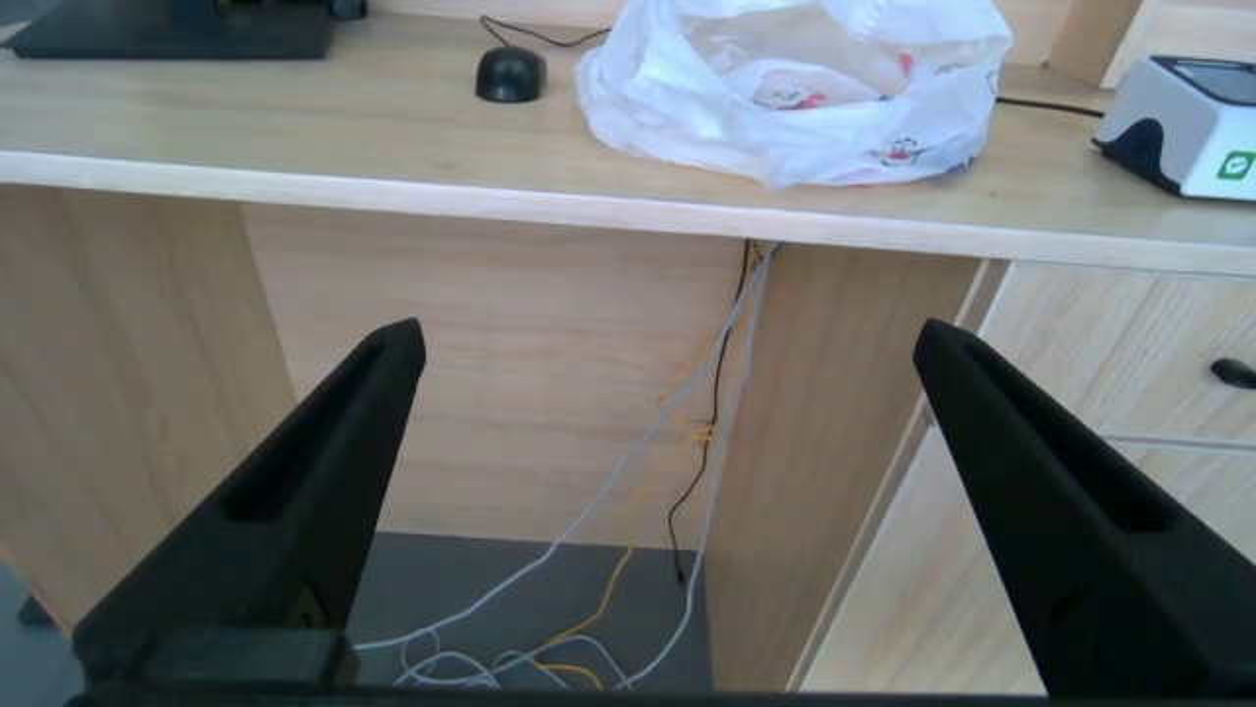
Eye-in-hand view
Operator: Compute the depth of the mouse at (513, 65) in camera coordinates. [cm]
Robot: 49.9 centimeters
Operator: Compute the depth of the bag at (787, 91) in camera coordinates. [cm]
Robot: 50.0 centimeters
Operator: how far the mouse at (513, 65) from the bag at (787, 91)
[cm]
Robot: 21.6 centimeters
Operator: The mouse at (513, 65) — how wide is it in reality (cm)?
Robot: 5.2 centimeters
